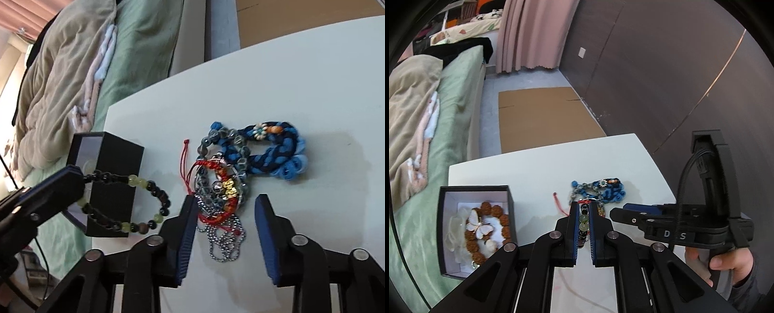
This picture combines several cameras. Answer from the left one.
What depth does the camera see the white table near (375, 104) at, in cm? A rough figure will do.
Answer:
Roughly 11 centimetres.
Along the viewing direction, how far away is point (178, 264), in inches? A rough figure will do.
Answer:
3 inches, roughly.
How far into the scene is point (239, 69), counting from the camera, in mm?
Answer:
198 millimetres.
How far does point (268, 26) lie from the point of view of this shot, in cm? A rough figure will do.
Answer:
The camera is 72 centimetres from point (268, 26).
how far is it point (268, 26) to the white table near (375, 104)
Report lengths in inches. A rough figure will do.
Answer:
About 32 inches, straight-line.
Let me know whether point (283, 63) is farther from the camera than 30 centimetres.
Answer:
nope
